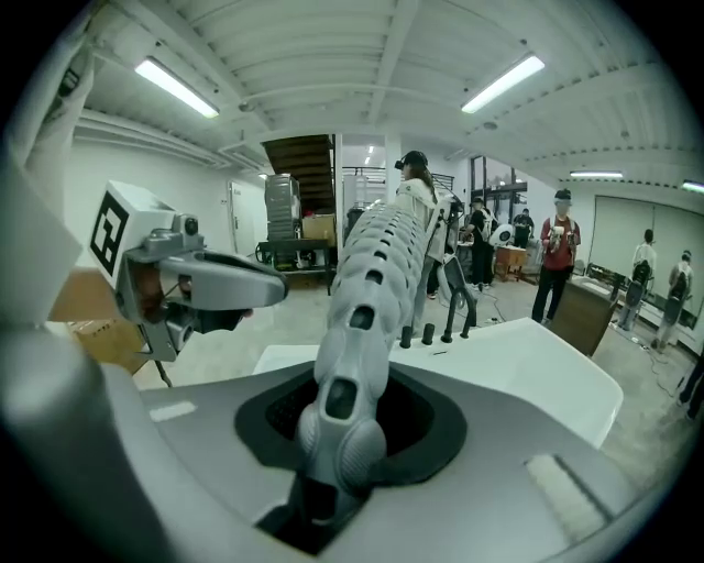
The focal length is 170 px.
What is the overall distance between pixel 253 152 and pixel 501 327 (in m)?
4.493

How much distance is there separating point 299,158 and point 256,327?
3.157m

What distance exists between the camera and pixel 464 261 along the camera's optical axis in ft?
9.294

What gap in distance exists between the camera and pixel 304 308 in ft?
6.852

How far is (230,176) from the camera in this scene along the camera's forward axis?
308.6 centimetres

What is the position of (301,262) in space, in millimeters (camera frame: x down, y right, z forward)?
(-261, -855, 2574)

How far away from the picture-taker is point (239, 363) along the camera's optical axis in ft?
3.796

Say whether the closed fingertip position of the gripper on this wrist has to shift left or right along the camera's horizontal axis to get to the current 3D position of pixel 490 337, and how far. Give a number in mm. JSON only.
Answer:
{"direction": "right", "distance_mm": 664}

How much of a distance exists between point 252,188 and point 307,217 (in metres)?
3.185

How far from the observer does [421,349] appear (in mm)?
625

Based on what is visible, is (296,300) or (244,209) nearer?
(296,300)

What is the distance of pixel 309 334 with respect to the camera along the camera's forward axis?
5.228 ft

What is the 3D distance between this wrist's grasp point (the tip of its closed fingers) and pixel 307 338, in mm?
1608

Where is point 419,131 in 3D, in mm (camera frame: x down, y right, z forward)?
(-2412, 1051, 2080)

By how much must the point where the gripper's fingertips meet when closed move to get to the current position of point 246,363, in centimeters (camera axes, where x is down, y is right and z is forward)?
(66.8, -91.2, 106.2)

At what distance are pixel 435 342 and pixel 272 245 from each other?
88.08 inches

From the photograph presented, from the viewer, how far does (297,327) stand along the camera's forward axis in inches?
67.30

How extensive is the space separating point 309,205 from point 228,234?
6.933 ft

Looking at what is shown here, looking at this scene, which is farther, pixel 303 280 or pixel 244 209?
pixel 244 209

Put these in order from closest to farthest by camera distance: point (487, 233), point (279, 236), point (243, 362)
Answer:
1. point (243, 362)
2. point (487, 233)
3. point (279, 236)

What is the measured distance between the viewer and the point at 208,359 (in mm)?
1121

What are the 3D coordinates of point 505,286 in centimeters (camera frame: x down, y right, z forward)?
(15.5, 291.7, 257.3)

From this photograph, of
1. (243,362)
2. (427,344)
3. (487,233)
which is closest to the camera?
(427,344)

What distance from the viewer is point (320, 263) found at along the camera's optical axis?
2.908 m

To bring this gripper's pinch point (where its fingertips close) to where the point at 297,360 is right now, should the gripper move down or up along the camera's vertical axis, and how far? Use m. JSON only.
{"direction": "down", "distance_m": 0.254}

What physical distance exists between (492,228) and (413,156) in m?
1.953

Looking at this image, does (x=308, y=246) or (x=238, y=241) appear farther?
(x=238, y=241)
